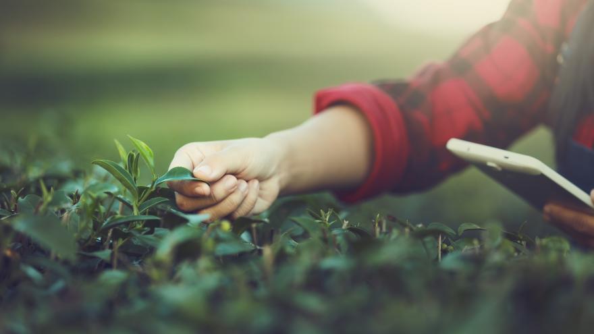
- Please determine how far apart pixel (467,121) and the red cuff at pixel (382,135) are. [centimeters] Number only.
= 11.2
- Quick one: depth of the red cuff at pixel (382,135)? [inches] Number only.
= 36.8
